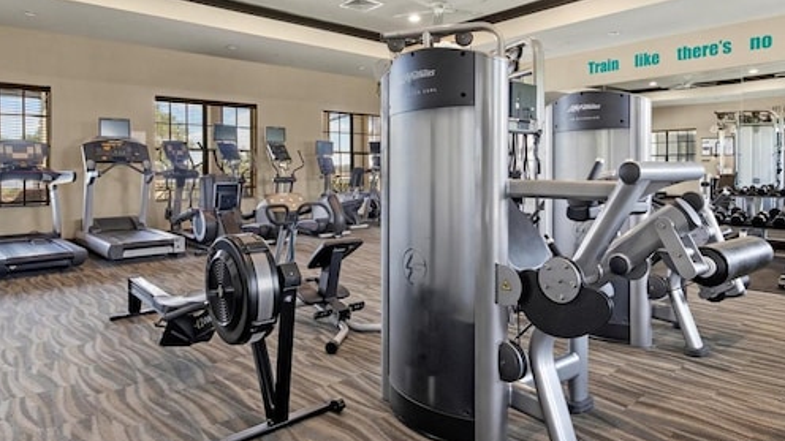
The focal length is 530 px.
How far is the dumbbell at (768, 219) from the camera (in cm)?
613.5
